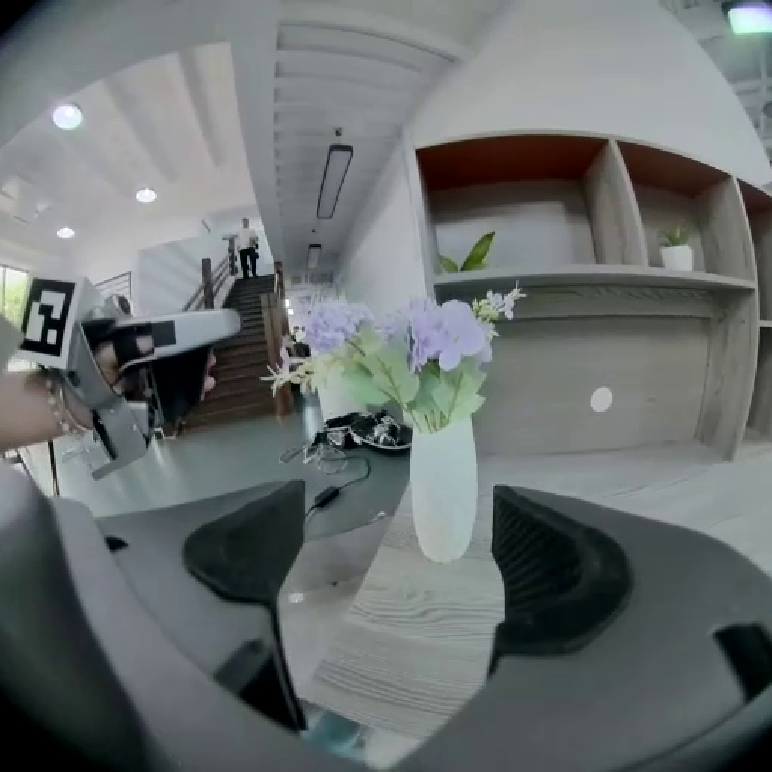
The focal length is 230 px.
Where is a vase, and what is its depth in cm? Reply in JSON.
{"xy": [447, 492], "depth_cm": 20.7}
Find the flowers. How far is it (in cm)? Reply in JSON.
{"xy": [421, 350], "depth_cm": 16.8}
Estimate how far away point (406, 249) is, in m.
1.82
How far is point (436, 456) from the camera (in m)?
0.20
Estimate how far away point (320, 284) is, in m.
5.00
